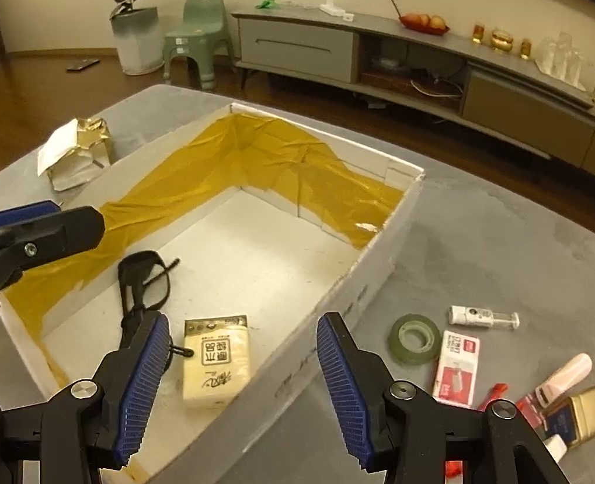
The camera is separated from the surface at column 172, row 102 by 662 mm.
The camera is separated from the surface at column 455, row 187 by 481 mm.
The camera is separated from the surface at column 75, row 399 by 65 mm.
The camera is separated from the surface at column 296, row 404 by 267 mm.
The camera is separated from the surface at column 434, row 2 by 1312 mm.
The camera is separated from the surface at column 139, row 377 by 80 mm.
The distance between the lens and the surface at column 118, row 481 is 116 mm.
